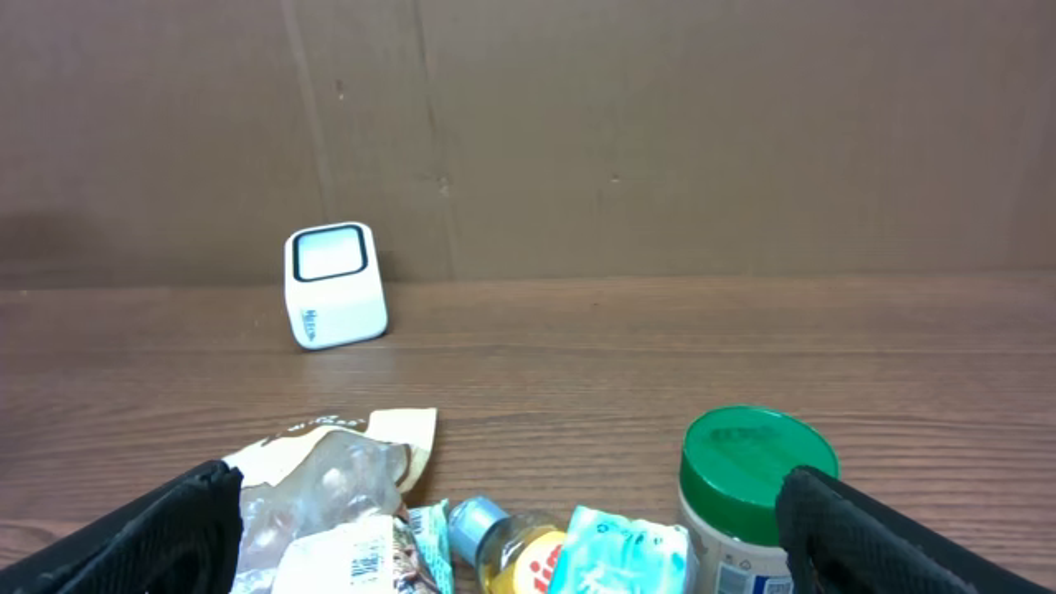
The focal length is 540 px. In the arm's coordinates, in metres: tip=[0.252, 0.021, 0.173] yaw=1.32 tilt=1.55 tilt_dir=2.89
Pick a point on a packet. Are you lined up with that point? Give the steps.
Packet: at (624, 555)
Going straight down, the gripper lands: below the image
Error right in the image ≈ 0.032 m
Error up in the image ≈ 0.074 m
Image right, in the arm's axes = (cos(yaw), sin(yaw)) = (cos(1.32), sin(1.32)) = (0.248, 0.969)
Image up, in the arm's axes = (-sin(yaw), cos(yaw)) = (-0.969, 0.248)
Move = error right × image right + error up × image up = 0.032 × (0.248, 0.969) + 0.074 × (-0.969, 0.248) = (-0.064, 0.049) m
Target = tip + move = (0.252, 0.021) + (-0.064, 0.049) = (0.188, 0.070) m
Distance to move = √((-0.064)² + 0.049²) = 0.081 m
Lined up (within 0.02 m)? 0.081 ≥ 0.02, so no
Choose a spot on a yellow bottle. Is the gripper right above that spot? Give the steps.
Yellow bottle: at (507, 543)
Going straight down, the gripper lands: below the image
Error right in the image ≈ -0.019 m
Error up in the image ≈ 0.111 m
Image right, in the arm's axes = (cos(yaw), sin(yaw)) = (cos(1.32), sin(1.32)) = (0.248, 0.969)
Image up, in the arm's axes = (-sin(yaw), cos(yaw)) = (-0.969, 0.248)
Move = error right × image right + error up × image up = -0.019 × (0.248, 0.969) + 0.111 × (-0.969, 0.248) = (-0.112, 0.009) m
Target = tip + move = (0.252, 0.021) + (-0.112, 0.009) = (0.140, 0.030) m
Distance to move = √((-0.112)² + 0.009²) = 0.112 m
Lined up (within 0.02 m)? 0.112 ≥ 0.02, so no
